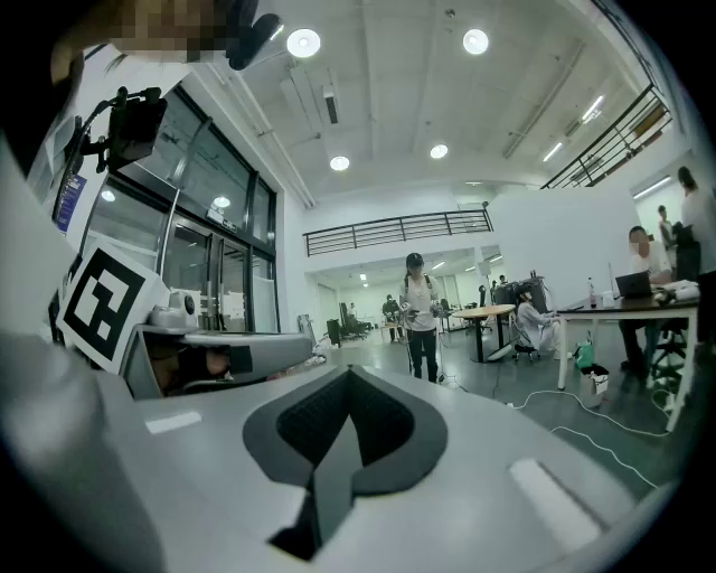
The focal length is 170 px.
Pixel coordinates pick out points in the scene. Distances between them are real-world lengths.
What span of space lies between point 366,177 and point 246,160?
367.4 cm

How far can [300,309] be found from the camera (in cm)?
441.5

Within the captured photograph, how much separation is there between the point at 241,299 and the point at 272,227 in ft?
7.349

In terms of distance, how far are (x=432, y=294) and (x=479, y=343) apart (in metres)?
1.424

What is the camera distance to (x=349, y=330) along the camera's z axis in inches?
266.56

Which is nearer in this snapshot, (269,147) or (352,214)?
(269,147)

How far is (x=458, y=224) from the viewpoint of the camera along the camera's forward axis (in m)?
4.851

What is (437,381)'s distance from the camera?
1.874m

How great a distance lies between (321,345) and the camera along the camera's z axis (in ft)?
16.264

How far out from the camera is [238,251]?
271.9cm

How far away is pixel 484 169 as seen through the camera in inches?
185.58

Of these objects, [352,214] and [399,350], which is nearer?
[399,350]

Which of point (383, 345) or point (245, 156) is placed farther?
point (383, 345)

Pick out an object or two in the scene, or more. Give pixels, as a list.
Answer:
- standing person (422, 312)

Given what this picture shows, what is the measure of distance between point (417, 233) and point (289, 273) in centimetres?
392.1

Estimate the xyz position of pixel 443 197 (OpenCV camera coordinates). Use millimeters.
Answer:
(3096, -2949, 5162)

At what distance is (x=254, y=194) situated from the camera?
320.1 cm

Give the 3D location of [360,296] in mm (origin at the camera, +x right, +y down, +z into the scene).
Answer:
(239, 597, 7037)
